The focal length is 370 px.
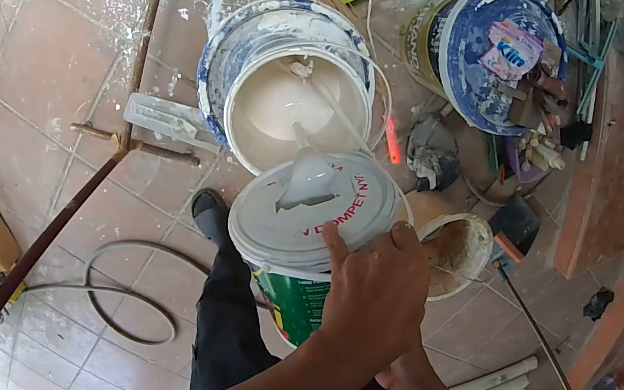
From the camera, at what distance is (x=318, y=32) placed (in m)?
0.562

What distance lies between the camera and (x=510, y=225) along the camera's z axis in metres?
1.224

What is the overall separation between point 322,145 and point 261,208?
0.832ft

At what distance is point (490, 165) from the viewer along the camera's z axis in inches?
42.99

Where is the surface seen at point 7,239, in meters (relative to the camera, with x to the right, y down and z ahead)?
(-1.122, 0.200, 1.008)

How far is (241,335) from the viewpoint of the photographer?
0.614m

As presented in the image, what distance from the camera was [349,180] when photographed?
0.391 m

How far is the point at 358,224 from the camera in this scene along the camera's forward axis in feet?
1.105

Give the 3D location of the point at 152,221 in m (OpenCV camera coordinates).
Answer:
(-0.505, 0.093, 1.087)

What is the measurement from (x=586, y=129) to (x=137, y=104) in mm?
1424

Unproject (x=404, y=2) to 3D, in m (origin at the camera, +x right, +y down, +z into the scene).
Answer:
(0.265, -0.510, 0.867)

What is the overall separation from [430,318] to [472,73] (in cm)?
115.0

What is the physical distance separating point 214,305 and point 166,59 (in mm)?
641

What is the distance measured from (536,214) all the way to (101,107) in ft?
5.130

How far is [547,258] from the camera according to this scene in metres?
1.404

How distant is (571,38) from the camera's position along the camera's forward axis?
95.7 centimetres

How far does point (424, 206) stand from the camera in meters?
1.008

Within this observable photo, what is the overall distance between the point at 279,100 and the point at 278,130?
0.050 m
